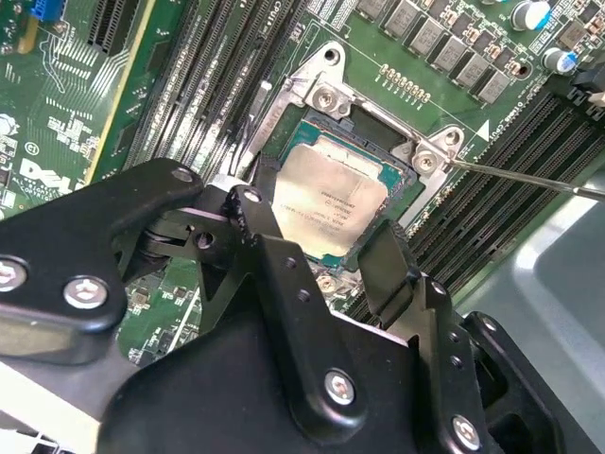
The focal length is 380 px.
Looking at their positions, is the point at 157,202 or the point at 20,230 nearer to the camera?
the point at 20,230

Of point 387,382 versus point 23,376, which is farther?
point 387,382

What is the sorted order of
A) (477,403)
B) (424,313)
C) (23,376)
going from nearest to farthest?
1. (23,376)
2. (477,403)
3. (424,313)

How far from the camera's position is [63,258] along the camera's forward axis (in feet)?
0.21

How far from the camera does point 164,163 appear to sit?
0.356 feet

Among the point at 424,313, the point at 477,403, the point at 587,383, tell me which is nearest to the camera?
the point at 477,403

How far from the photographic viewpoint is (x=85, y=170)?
0.500 ft

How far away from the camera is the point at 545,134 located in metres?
0.14

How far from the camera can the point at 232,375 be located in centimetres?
6.4

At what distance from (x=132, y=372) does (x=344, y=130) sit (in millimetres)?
109

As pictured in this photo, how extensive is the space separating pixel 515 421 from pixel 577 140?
0.11m

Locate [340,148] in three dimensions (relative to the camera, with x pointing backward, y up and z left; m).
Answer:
(-0.143, 0.029, -0.015)

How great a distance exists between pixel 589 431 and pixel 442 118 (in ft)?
0.39

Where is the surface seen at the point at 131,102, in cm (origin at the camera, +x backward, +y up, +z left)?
(-11.8, 3.9, 5.4)

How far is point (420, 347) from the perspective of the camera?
9.4cm

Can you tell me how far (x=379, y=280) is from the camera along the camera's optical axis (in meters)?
0.14

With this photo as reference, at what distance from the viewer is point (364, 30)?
0.420 ft

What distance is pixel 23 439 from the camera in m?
0.21

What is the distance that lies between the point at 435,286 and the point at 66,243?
104mm

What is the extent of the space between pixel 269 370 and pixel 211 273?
0.05m

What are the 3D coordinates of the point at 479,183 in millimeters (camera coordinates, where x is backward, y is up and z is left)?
(-157, 17, -75)

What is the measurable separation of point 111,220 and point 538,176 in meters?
0.16

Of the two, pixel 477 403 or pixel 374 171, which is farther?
pixel 374 171
